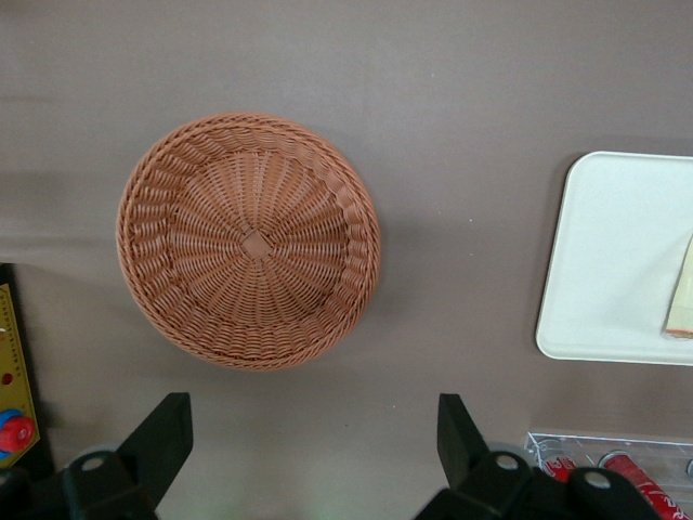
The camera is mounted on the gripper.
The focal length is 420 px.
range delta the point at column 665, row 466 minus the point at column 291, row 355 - 9.1 centimetres
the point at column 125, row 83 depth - 46.9 centimetres
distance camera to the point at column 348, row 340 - 55.6 centimetres
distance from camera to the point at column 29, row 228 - 51.5 centimetres
